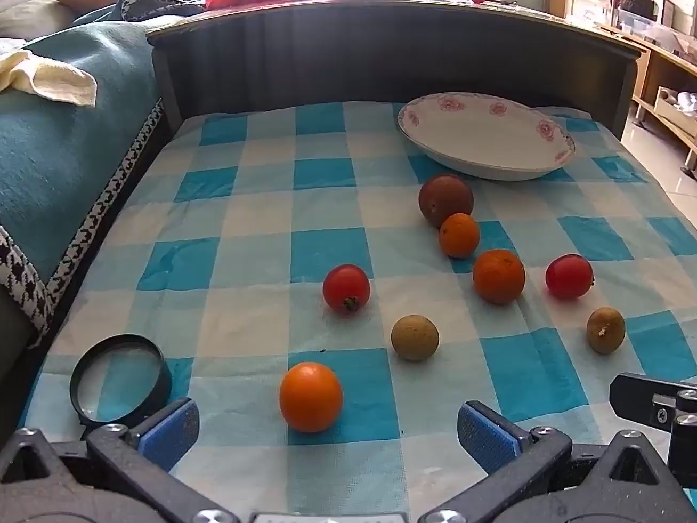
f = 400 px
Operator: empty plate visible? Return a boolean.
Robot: True
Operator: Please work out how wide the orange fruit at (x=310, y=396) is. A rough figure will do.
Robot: ~0.03 metres.
